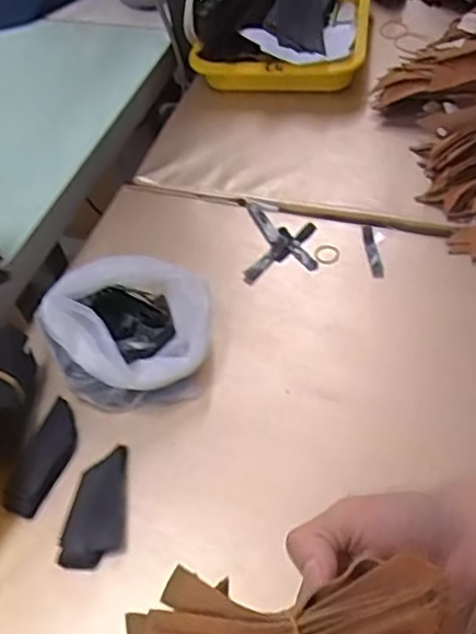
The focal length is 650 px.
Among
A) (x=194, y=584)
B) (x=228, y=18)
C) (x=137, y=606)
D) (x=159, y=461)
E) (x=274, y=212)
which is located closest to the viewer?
(x=194, y=584)

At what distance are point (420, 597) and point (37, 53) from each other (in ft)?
2.64

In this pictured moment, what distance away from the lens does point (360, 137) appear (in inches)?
26.15

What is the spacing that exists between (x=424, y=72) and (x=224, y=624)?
56.9cm

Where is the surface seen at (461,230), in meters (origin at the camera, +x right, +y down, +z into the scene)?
(0.196, -0.077, 0.560)

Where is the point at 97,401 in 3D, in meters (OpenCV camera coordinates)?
(-0.103, 0.061, 0.494)

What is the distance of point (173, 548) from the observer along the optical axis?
436 millimetres

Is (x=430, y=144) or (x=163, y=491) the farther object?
(x=430, y=144)

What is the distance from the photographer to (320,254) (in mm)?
569

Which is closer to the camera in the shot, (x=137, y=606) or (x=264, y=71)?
(x=137, y=606)

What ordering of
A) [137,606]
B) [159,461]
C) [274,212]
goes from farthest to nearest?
[274,212] → [159,461] → [137,606]

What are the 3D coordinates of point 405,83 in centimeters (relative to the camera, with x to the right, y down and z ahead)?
(17.6, -24.6, 65.7)

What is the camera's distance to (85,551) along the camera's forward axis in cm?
43.1

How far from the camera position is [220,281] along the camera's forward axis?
22.17 inches

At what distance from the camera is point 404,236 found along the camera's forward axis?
22.41 inches

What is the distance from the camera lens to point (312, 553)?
1.014 ft

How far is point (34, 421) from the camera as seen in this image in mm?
485

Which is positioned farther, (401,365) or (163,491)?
(401,365)

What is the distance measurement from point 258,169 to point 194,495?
0.33 meters

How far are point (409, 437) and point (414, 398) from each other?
0.116 feet

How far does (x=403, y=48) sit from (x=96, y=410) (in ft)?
1.93

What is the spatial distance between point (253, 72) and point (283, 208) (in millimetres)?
184

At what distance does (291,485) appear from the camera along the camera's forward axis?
0.45 metres
